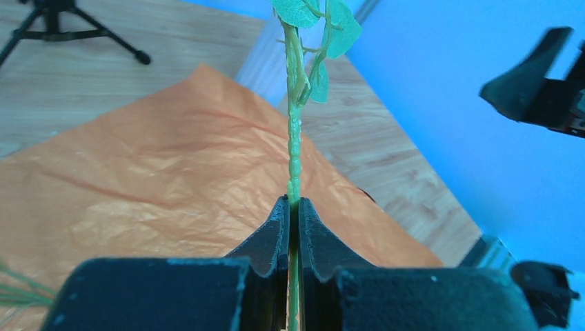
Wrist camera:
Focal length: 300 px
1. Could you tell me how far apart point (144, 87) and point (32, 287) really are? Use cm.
27.6 centimetres.
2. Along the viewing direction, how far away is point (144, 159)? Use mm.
348 millimetres.
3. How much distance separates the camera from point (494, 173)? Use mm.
729 millimetres.
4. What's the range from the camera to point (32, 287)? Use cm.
23.4 centimetres.
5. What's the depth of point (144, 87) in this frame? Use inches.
16.3 inches.
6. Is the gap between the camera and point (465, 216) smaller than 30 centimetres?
No.
